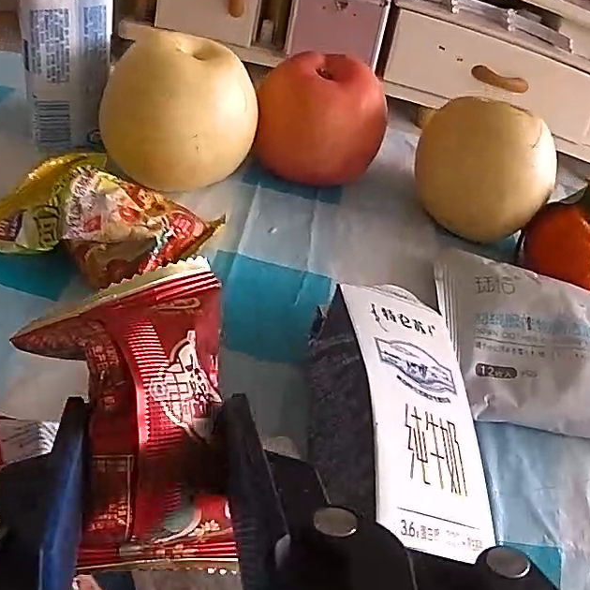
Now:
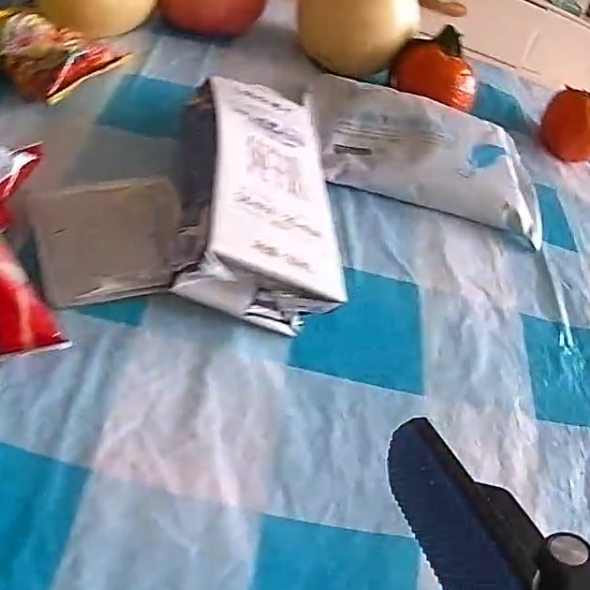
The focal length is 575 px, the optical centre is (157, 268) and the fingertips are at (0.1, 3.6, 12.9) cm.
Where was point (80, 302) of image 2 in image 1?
out of view
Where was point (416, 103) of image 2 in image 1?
[559, 294]
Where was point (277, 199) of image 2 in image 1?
[441, 510]
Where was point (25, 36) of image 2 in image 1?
[95, 215]
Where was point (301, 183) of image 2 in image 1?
[461, 466]
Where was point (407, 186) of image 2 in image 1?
[555, 420]
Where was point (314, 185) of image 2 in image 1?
[470, 458]
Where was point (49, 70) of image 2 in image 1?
[127, 262]
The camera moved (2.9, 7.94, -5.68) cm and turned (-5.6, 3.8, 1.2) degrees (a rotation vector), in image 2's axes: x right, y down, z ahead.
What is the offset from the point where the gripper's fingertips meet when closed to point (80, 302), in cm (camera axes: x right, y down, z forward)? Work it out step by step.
Match in image 1: out of view, so can't triangulate
Estimated depth ~ 20.4 cm
Right of the camera = (x - centre x) * depth / focal length = (80 - 157) * 20.4 / 575 = -2.7 cm
Down from the camera = (y - centre y) * depth / focal length = (302 - 268) * 20.4 / 575 = 1.2 cm
From the fingertips = (right, down, depth) - fingertips = (-2.7, 1.2, 20.4) - (0.1, 3.6, 12.9) = (-2.8, -2.4, 7.5) cm
Is that point where the fingertips would close? no
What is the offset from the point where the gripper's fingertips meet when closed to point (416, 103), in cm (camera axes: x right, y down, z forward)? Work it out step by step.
Match in image 1: (559, 294)
Lens distortion: too large to triangulate
Estimated depth ~ 29.0 cm
Right of the camera ~ 14.6 cm
Down from the camera ~ -9.3 cm
From the fingertips = (right, down, depth) - fingertips = (14.6, -9.3, 29.0) - (0.1, 3.6, 12.9) = (14.5, -12.9, 16.1) cm
Is that point where the fingertips would close? no
